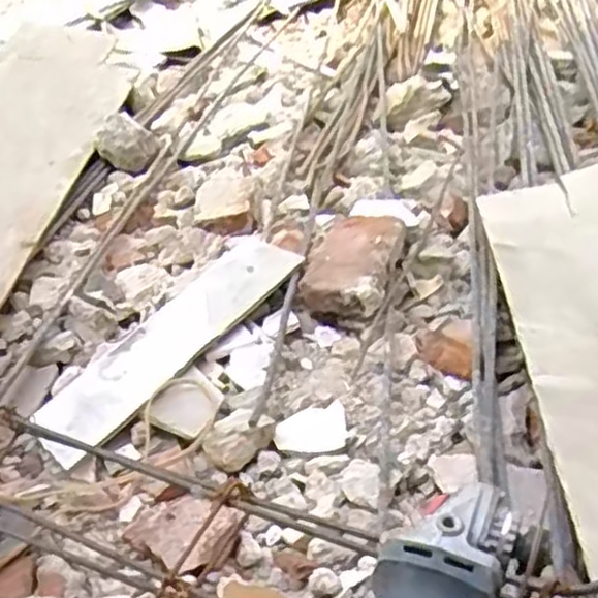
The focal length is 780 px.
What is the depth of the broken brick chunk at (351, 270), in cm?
103.9
